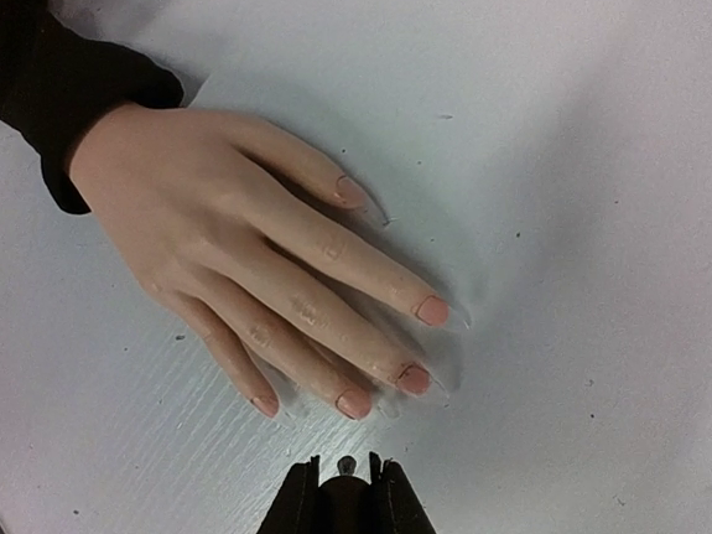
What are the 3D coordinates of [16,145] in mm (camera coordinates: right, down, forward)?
(-248, -88, 235)

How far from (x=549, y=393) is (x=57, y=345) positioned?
24.2cm

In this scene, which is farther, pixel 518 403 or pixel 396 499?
pixel 518 403

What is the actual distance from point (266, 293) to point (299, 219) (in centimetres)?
2.8

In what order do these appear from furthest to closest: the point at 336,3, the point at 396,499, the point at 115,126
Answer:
the point at 336,3, the point at 115,126, the point at 396,499

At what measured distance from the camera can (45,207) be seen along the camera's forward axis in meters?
0.214

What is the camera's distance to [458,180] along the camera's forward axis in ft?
0.541

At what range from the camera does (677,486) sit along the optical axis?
12.4cm

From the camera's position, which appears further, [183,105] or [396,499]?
[183,105]

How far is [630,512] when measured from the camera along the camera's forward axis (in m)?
0.127

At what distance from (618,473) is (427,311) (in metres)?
0.103

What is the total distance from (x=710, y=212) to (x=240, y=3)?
264mm

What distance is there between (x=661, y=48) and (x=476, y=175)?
12.6cm

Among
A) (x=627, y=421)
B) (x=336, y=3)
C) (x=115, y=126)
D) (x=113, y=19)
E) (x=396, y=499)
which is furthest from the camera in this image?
(x=113, y=19)

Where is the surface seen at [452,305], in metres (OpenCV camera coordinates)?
(0.036, 0.014, 0.157)

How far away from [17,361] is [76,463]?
0.251ft

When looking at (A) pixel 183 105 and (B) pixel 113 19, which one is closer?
(A) pixel 183 105

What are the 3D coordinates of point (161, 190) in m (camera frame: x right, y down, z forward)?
(-0.076, -0.030, 0.152)

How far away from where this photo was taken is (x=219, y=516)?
0.525 ft

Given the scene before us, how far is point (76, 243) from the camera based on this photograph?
0.202 m

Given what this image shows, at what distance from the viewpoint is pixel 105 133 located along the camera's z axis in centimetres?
16.2

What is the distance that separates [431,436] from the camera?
15.0cm

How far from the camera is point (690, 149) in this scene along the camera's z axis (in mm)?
145
